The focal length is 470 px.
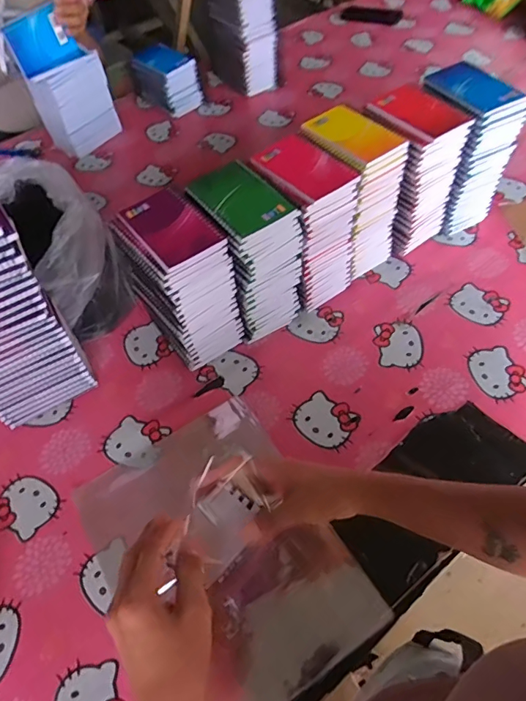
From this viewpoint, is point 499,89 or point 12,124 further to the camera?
point 12,124

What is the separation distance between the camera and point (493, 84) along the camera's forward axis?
0.714m

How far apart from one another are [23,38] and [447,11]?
115.3 centimetres

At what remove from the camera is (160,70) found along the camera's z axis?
1.113m

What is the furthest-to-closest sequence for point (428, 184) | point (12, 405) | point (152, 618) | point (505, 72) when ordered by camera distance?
point (505, 72)
point (428, 184)
point (12, 405)
point (152, 618)

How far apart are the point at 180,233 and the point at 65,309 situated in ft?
0.840

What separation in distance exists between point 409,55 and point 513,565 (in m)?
1.241

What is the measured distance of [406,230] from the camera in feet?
2.540

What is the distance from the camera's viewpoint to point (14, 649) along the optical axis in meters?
0.514

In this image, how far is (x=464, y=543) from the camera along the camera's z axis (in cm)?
42.5

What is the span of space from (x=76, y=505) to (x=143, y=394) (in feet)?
0.564

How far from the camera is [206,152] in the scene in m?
1.034

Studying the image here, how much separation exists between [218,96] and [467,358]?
902 mm

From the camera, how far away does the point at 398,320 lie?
0.734 m

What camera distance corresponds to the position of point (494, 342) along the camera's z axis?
0.707m

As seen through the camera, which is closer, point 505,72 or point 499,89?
point 499,89

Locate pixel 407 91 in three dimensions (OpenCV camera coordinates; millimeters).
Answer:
(216, -387, 700)

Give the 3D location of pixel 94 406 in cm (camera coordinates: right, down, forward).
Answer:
(-24.5, 8.1, 68.1)

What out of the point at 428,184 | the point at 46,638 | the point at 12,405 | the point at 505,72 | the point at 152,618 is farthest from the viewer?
the point at 505,72

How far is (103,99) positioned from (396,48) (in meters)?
0.779

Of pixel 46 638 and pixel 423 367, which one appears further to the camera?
pixel 423 367

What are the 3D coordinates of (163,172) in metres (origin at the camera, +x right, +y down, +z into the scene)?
(-0.214, -0.381, 1.003)

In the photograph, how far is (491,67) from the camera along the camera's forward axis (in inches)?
47.99
